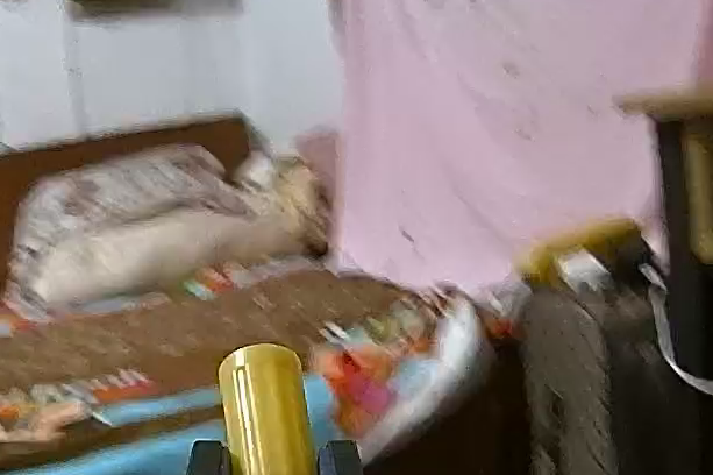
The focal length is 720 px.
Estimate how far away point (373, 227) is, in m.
1.837
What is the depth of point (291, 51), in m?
2.392
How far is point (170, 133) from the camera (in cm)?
266.4
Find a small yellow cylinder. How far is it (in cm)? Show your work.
Location: (262, 449)
Edge pixels: (225, 438), (310, 426)
Span in pixels = √((310 - 225)² + (438 - 426)²) = 86 px
True span ≈ 1.5 cm
Distance from the camera = focal length · true span / span in pixels = 720 · 1.5 / 86 = 12.6 cm
